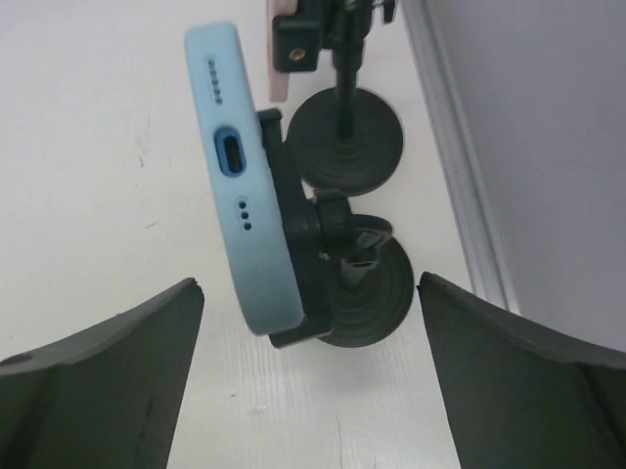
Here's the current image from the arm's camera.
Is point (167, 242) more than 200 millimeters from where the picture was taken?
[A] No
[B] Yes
[B] Yes
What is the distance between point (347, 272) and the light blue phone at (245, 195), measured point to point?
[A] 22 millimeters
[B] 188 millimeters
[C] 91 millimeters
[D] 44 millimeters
[B] 188 millimeters
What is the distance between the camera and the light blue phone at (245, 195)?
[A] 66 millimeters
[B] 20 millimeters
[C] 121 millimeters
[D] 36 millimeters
[C] 121 millimeters
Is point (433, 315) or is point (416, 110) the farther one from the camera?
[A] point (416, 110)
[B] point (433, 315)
[A] point (416, 110)
